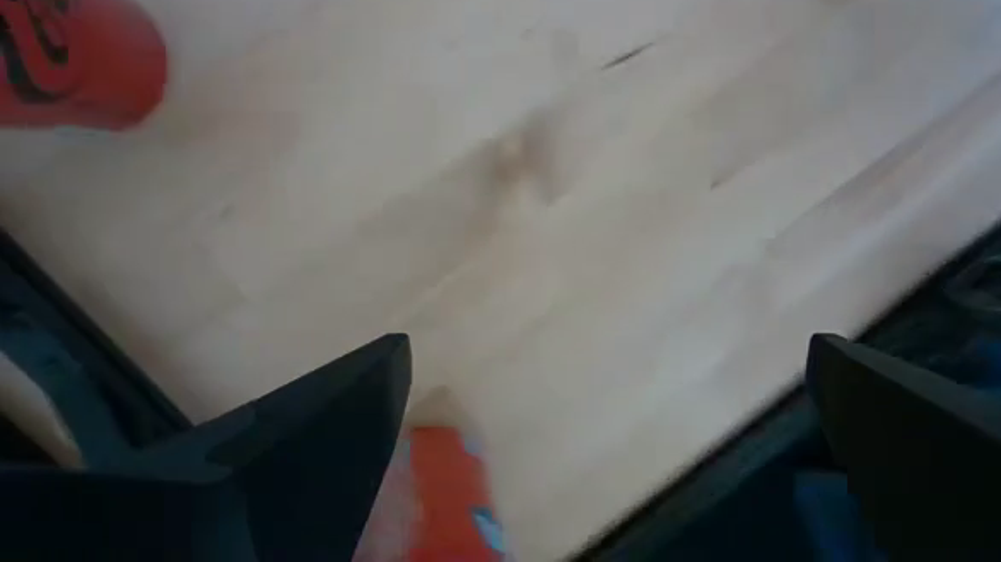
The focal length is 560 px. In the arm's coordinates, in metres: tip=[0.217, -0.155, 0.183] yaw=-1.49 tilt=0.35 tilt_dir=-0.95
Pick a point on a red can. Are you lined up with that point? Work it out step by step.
Red can: at (81, 41)
Spot straight below the gripper: (463, 239)
Gap right in the picture ~ -0.134 m
Gap up in the picture ~ 0.080 m
Picture right, in the arm's axes = (cos(yaw), sin(yaw)) = (cos(-1.49), sin(-1.49)) = (0.081, -0.997)
Picture up, in the arm's axes = (-sin(yaw), cos(yaw)) = (0.997, 0.081)
Move = gap right * picture right + gap up * picture up = -0.134 * (0.081, -0.997) + 0.080 * (0.997, 0.081) = (0.069, 0.140) m
Goal = tip + move = (0.217, -0.155) + (0.069, 0.140) = (0.286, -0.015) m
Distance to move = sqrt(0.069**2 + 0.140**2) = 0.156 m
Lined up (within 0.02 m)? 0.156 >= 0.02, so no
